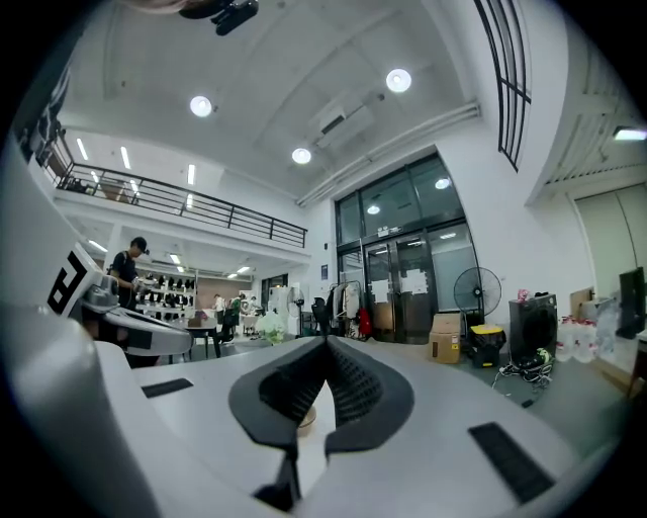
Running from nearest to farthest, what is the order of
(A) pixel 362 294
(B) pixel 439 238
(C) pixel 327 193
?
(B) pixel 439 238 → (A) pixel 362 294 → (C) pixel 327 193

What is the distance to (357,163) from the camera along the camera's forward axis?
4.402m

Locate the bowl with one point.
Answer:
(309, 417)

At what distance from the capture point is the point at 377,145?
4092mm

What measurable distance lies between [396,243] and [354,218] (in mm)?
1925

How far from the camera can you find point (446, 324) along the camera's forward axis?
2.389m

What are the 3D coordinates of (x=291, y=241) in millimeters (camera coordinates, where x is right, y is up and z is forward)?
(-1353, 772, 5747)

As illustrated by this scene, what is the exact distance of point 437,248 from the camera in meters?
3.237

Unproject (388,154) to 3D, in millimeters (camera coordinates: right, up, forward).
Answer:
(1936, 3379, 4083)

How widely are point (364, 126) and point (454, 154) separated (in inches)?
101.40

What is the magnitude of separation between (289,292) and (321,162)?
514.6 cm

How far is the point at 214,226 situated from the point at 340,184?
4.350 m

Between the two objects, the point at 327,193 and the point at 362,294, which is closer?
the point at 362,294

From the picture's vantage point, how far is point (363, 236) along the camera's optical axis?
4847mm

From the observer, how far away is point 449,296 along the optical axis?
2.885 metres

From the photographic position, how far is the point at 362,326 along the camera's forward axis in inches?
146.16

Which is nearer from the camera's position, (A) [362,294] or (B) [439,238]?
(B) [439,238]

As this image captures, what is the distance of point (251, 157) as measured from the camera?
475.0cm
